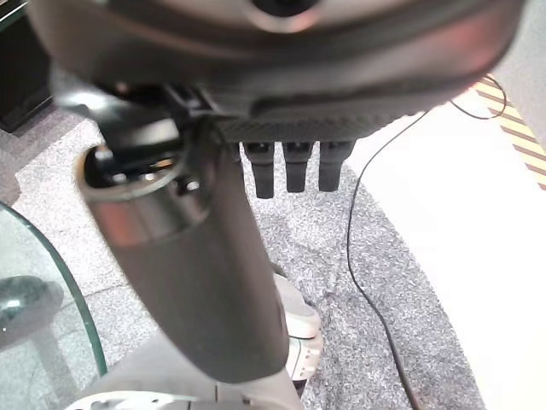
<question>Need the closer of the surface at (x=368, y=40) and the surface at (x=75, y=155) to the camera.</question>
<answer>The surface at (x=368, y=40)</answer>
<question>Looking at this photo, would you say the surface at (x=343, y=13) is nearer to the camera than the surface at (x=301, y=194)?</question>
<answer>Yes</answer>
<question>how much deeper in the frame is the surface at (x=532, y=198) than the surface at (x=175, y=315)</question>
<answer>About 55.0 cm</answer>
